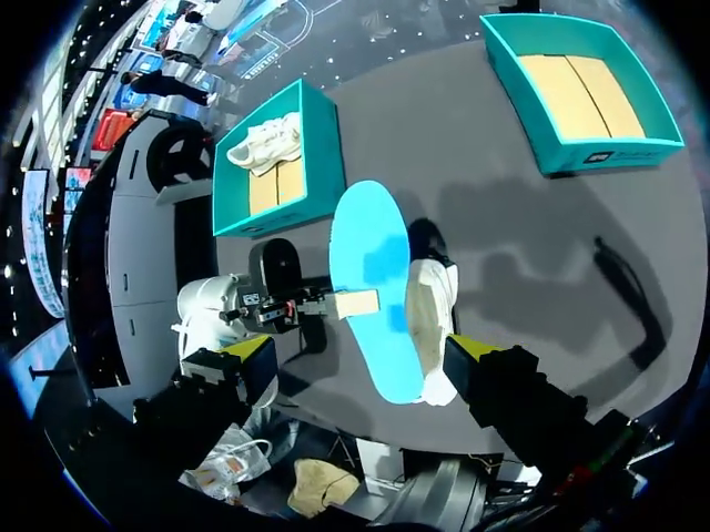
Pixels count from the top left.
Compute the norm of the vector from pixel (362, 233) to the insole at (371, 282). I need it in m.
0.050 metres
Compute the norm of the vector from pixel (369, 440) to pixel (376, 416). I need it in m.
0.109 metres
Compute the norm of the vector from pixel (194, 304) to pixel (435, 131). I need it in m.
0.541 metres
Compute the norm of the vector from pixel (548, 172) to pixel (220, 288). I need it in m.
0.563 metres
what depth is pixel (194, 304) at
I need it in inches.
11.9 inches
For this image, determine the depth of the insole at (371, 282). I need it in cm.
23.3 centimetres
